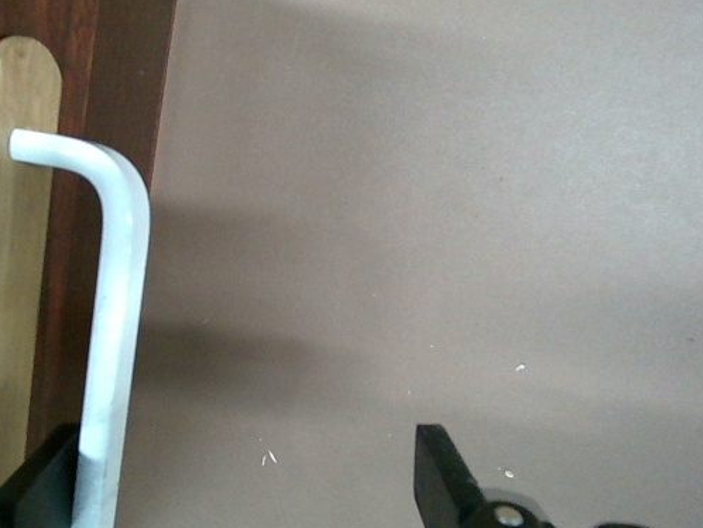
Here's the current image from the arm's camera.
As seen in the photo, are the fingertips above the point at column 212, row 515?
Yes.

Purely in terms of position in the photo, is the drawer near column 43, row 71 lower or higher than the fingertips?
Higher.

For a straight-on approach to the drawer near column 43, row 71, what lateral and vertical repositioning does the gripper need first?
Left: 57 millimeters; up: 111 millimeters.

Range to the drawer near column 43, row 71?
~149 millimeters.

